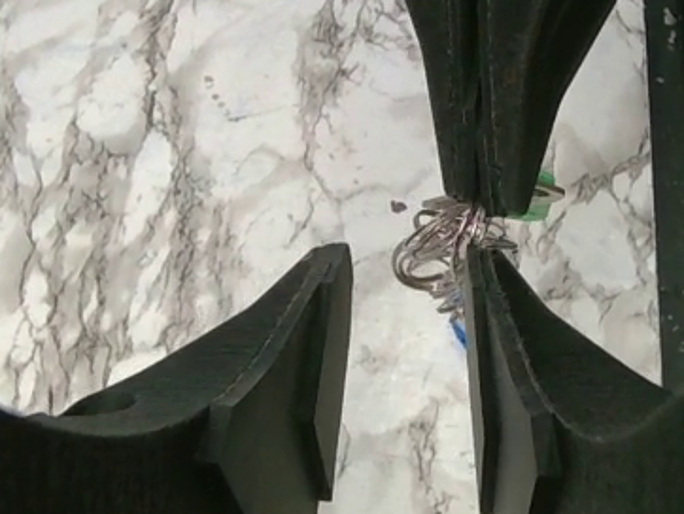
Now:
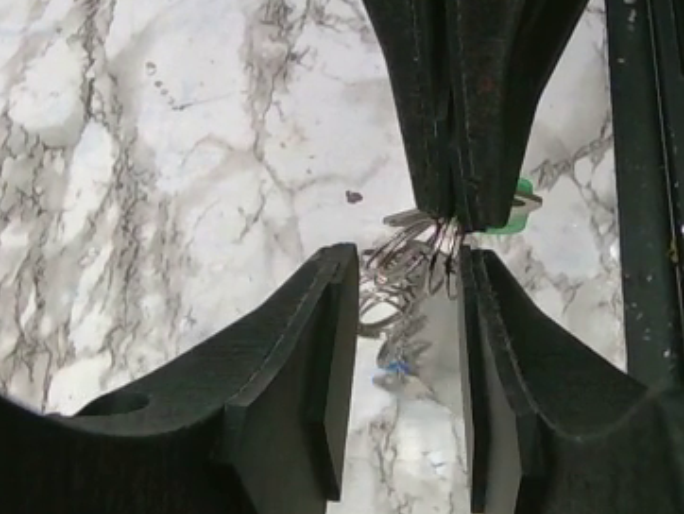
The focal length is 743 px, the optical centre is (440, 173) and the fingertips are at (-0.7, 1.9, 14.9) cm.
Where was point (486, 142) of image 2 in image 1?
[509, 131]
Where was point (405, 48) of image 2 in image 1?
[440, 41]
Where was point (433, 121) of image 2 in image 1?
[462, 110]
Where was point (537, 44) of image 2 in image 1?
[561, 44]
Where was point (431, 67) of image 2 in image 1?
[463, 59]
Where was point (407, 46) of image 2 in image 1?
[441, 39]
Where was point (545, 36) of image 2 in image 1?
[569, 38]
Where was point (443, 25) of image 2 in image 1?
[474, 22]
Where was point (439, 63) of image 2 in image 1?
[470, 57]
